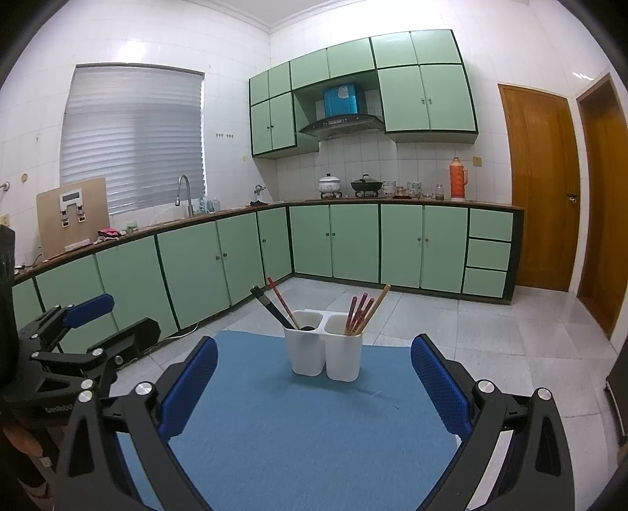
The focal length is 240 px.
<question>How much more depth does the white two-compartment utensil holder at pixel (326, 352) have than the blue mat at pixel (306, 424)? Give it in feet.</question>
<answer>About 0.3 ft.</answer>
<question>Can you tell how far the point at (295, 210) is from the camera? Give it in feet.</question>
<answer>About 7.7 ft.</answer>
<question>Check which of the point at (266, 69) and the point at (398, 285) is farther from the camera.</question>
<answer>The point at (266, 69).</answer>
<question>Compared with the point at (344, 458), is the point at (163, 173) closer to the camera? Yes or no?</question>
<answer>No.</answer>
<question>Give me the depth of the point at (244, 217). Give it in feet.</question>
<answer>About 6.3 ft.</answer>
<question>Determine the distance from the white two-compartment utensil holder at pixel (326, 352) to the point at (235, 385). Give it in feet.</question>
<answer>About 0.7 ft.</answer>
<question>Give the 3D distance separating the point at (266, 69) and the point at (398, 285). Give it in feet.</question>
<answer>About 10.6 ft.</answer>
